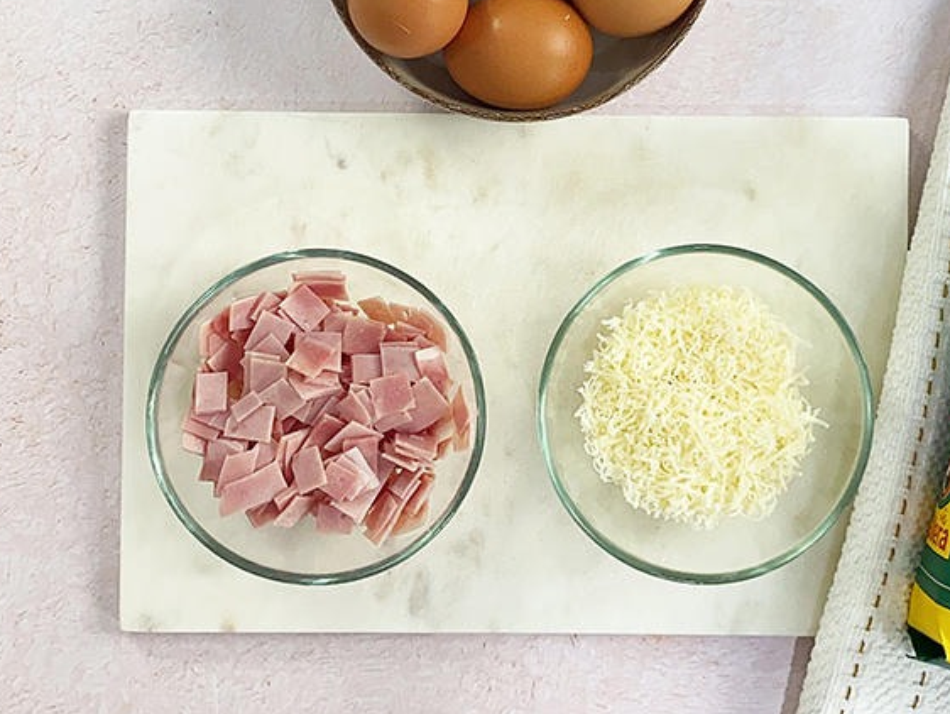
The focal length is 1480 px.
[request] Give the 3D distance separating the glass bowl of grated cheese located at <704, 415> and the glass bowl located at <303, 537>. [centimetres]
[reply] around 15.6 cm
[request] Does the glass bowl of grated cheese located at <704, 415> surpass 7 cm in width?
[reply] yep
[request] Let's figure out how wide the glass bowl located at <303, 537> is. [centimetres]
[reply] around 12.5 cm
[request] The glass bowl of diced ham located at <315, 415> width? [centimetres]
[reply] around 12.3 cm
